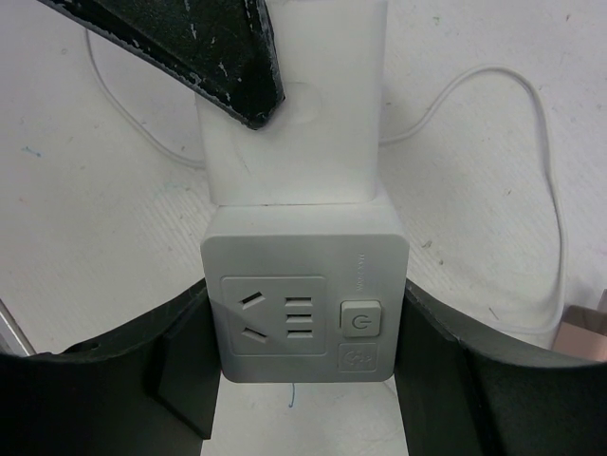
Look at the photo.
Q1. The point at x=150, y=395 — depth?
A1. ~7.6 cm.

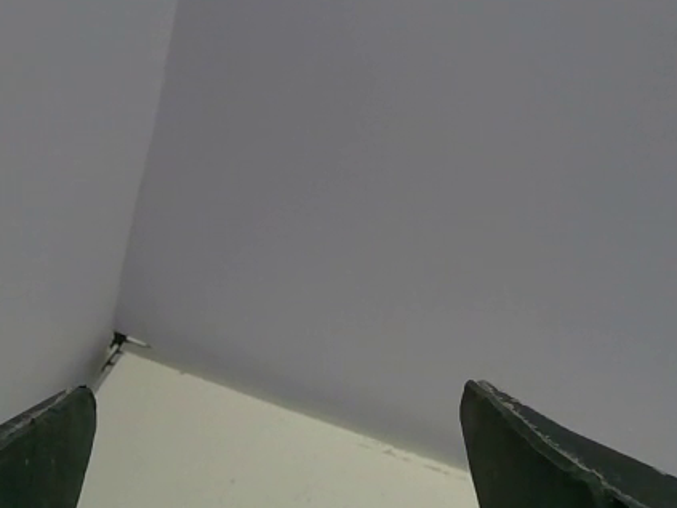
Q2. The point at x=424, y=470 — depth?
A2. ~90.1 cm.

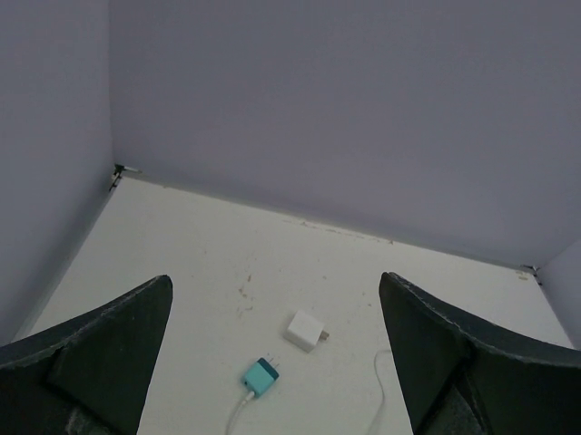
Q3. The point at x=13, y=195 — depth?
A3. ~46.0 cm.

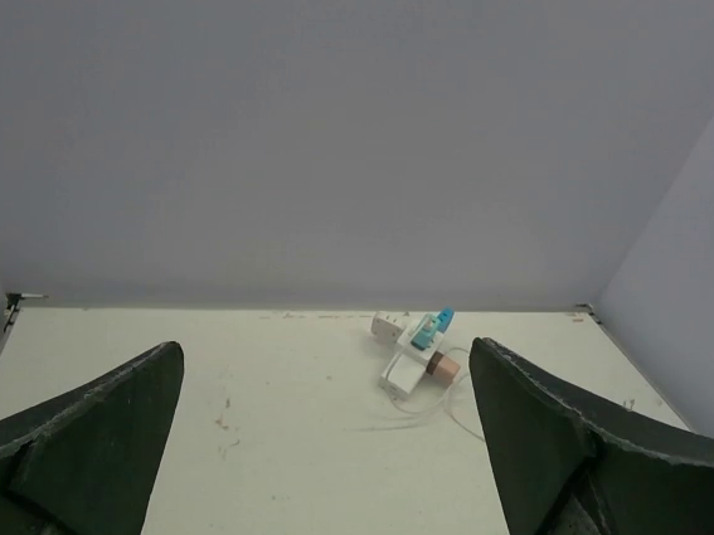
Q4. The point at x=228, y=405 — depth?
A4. ~69.3 cm.

